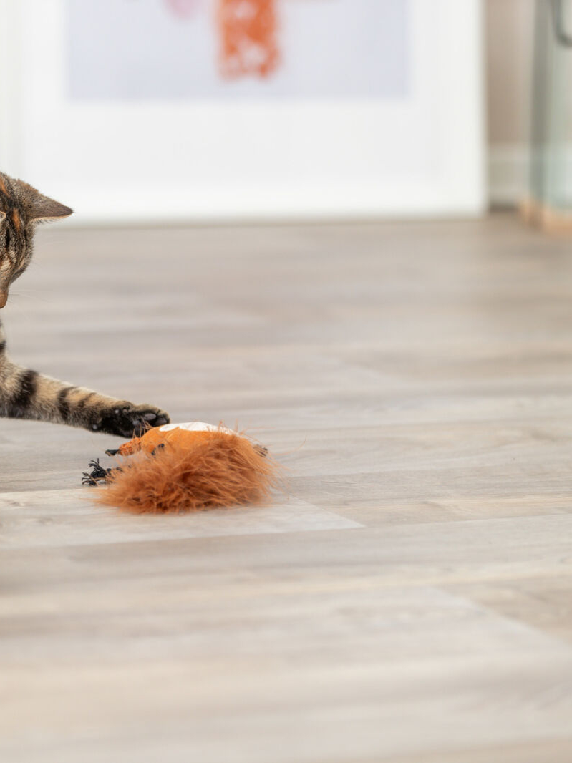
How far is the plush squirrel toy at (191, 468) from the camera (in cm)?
220.4
